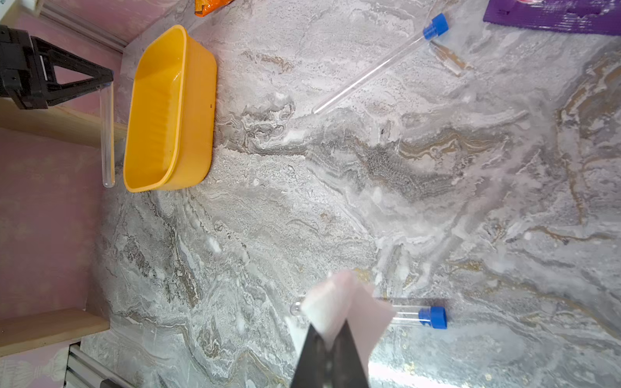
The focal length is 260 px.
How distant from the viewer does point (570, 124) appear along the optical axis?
180 millimetres

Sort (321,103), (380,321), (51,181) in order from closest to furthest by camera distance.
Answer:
(380,321) → (321,103) → (51,181)

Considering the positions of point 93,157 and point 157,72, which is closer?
point 157,72

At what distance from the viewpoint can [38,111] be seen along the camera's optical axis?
1.678ft

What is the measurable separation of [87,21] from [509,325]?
1.008 m

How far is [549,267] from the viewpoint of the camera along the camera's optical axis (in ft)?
0.591

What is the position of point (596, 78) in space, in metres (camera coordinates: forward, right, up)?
(0.175, 0.207, 0.078)

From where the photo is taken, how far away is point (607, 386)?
0.159 meters

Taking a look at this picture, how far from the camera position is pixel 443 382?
0.694 ft

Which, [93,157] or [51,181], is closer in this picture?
[51,181]

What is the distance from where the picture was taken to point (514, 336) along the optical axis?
0.618 feet

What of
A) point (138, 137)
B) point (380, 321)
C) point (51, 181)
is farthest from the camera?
point (51, 181)

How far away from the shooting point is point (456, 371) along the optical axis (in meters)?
0.207

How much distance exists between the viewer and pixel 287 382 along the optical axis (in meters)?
0.299

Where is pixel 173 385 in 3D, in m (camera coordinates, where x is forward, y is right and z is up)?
(0.417, -0.205, -0.269)

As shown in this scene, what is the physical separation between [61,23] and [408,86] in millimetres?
864

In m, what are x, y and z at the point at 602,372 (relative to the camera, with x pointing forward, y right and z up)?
(0.160, 0.187, -0.107)

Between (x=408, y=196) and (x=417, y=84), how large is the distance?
104mm

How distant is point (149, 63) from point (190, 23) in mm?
124

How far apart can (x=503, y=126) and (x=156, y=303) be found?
551mm

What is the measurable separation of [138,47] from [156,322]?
619 millimetres

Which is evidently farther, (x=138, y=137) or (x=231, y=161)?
(x=138, y=137)

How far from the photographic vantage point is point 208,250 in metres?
0.409
